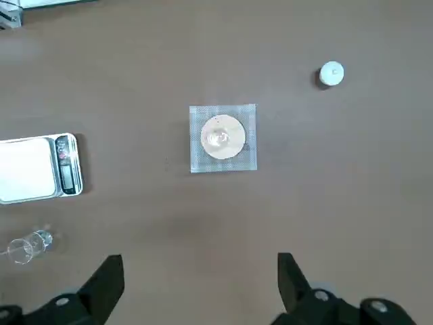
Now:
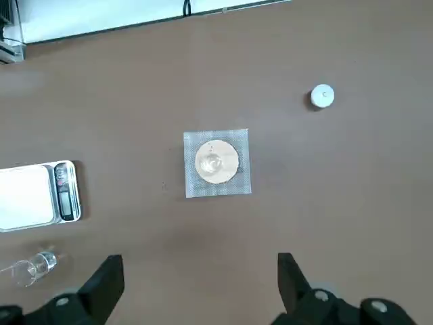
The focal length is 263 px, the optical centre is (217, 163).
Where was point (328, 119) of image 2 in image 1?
[336, 98]
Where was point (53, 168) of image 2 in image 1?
[54, 140]
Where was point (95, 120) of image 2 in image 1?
[97, 92]
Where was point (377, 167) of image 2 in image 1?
[383, 149]
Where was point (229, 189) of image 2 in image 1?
[234, 165]
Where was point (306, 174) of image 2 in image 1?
[311, 153]
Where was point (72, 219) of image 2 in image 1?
[73, 192]
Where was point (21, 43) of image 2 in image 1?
[19, 7]
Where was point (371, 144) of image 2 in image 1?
[378, 125]
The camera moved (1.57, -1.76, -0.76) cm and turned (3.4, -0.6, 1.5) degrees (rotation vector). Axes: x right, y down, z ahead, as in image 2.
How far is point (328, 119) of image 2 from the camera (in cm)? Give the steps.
Match in image 1: (336, 98)
Lens distortion: small
Corrected for the turn = (336, 98) rotated by (-3.4, 0.6, -1.5) degrees = (336, 111)
Disparity in x = 336 - 328 = 8 px, too small to triangulate
Estimated depth ≈ 61.8 cm
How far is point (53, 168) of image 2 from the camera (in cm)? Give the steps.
Match in image 1: (54, 140)
Lens distortion: small
Corrected for the turn = (54, 140) rotated by (-3.4, 0.6, -1.5) degrees = (58, 160)
Disparity in y = 160 - 168 = -8 px, too small to triangulate
Estimated depth ≈ 62.2 cm
